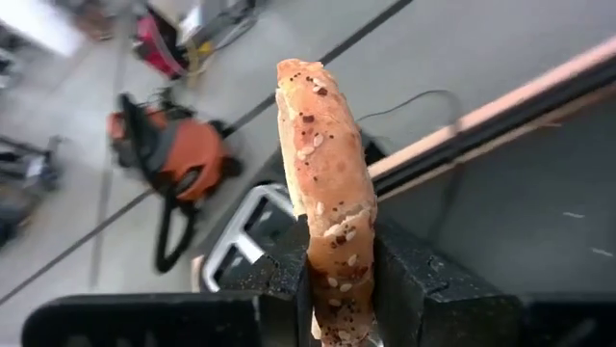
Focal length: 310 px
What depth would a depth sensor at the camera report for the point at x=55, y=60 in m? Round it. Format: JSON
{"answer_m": 5.3}
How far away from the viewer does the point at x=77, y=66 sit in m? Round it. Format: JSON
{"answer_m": 4.7}
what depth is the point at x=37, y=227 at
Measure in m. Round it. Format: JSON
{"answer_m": 3.3}
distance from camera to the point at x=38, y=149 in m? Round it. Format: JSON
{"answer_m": 3.7}
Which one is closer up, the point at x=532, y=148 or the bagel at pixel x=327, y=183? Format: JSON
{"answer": "bagel at pixel x=327, y=183"}
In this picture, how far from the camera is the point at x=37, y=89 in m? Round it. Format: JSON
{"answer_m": 5.3}
